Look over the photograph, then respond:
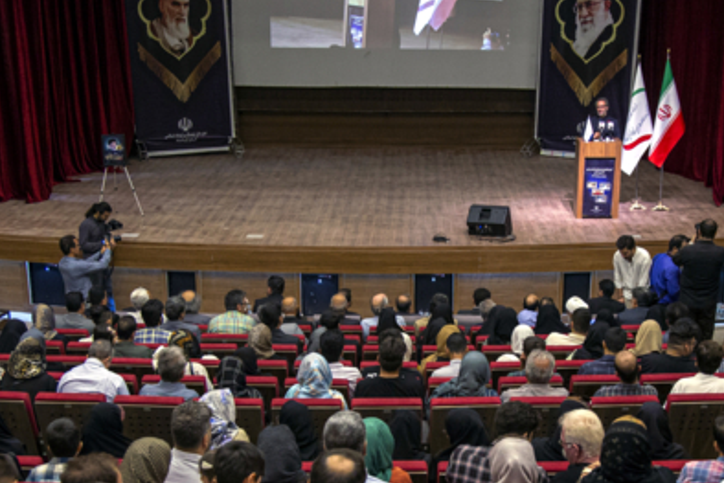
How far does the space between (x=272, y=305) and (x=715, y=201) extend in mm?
7394

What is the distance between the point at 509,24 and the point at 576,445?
11.9 meters

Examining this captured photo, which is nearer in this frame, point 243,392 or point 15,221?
point 243,392

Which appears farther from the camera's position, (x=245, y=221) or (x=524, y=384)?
(x=245, y=221)

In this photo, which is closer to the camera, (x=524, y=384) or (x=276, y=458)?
(x=276, y=458)

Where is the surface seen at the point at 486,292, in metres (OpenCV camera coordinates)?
(1.14, 0.48, 8.87)

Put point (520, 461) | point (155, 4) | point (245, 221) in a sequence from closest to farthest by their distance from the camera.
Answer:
point (520, 461) → point (245, 221) → point (155, 4)

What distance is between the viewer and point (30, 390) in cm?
598

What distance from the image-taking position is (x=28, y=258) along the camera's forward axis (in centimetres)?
1129

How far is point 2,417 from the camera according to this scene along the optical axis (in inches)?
226

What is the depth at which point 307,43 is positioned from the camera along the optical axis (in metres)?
15.3

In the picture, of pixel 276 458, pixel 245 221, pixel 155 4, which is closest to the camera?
pixel 276 458

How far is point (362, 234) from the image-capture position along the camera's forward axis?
36.8 feet

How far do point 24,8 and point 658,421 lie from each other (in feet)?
37.4

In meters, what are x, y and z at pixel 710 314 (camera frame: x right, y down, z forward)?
(3.32, 0.70, 9.08)

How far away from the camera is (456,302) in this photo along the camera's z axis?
11.1 meters

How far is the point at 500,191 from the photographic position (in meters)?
13.1

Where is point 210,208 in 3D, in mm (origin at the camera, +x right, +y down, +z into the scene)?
(-1905, -409, 12382)

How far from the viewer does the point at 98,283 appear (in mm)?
10678

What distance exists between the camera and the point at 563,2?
48.0 feet

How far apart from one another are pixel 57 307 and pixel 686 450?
320 inches

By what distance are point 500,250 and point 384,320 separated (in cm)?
320

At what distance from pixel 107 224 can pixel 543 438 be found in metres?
6.73
